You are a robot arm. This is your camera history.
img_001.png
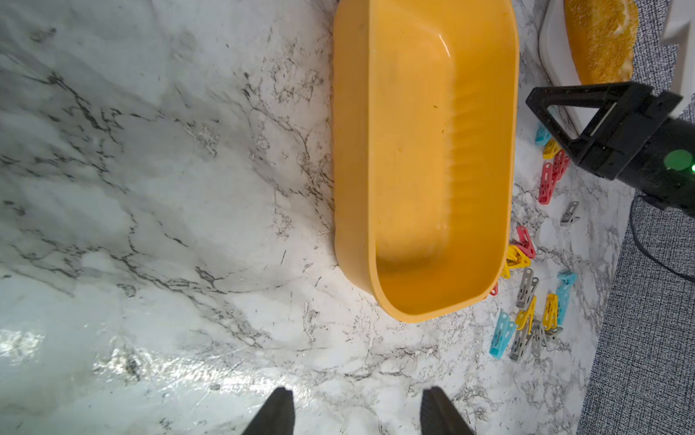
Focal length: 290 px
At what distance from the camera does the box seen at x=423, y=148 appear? Approx. 28.1 centimeters
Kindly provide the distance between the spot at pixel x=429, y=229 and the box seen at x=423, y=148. Approx. 7.4 centimeters
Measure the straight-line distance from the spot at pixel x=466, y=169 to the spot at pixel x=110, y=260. Approx. 28.2 centimeters
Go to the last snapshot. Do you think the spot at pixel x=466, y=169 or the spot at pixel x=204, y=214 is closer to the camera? The spot at pixel x=204, y=214
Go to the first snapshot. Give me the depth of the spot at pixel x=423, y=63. Approx. 27.4 centimeters
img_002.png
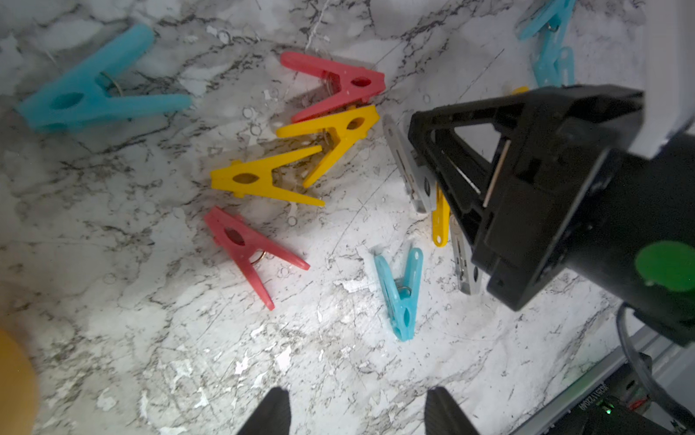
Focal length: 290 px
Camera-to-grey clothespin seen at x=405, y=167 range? Approx. 17.7 centimeters
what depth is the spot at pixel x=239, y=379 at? Approx. 15.3 centimeters
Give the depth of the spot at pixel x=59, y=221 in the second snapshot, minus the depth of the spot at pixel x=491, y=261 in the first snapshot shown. -14.3 centimeters
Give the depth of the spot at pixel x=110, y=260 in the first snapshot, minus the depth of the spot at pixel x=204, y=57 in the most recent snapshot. 2.1 centimeters
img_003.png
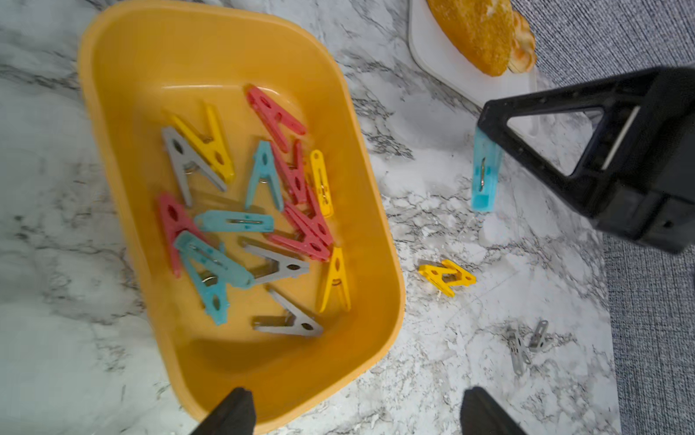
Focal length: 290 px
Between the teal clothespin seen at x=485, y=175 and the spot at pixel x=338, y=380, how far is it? Approx. 16.3 centimeters
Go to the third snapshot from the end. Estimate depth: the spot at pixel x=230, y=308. Approx. 19.2 centimeters
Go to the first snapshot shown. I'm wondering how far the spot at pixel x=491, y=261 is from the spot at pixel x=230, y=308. Approx. 22.0 centimeters
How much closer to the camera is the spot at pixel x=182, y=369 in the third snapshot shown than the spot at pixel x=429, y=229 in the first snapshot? 14.1 centimeters
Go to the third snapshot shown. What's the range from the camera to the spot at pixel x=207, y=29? Approx. 20.0 centimeters
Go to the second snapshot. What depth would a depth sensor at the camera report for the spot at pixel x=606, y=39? Approx. 24.3 centimeters
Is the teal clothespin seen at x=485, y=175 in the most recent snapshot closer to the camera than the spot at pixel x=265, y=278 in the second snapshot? Nope
